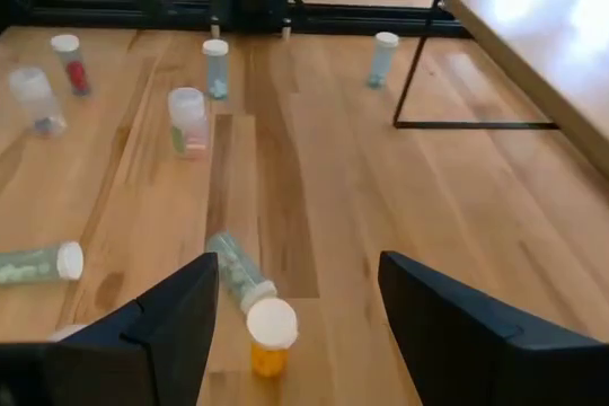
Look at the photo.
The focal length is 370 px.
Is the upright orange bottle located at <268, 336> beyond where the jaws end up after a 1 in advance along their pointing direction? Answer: Yes.
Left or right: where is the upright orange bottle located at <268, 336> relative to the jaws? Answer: left
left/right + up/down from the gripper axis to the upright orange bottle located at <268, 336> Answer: Left: 0.5 in; down: 2.8 in.
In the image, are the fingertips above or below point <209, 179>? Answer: Below.
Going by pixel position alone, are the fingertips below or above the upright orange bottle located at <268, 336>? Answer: Above.
